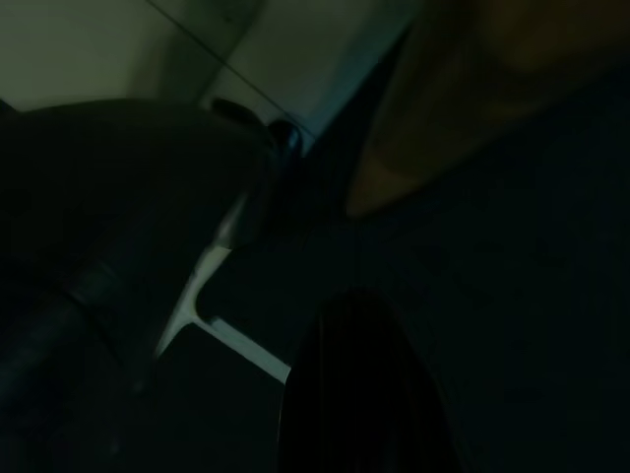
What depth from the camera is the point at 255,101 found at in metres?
0.564

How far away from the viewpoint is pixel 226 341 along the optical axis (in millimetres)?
549

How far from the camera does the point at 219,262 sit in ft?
1.829

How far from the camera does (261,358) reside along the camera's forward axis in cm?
54.9

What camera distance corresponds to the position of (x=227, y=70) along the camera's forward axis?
0.554 meters

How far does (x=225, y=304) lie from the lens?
1.789ft

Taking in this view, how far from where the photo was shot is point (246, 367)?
1.809 feet
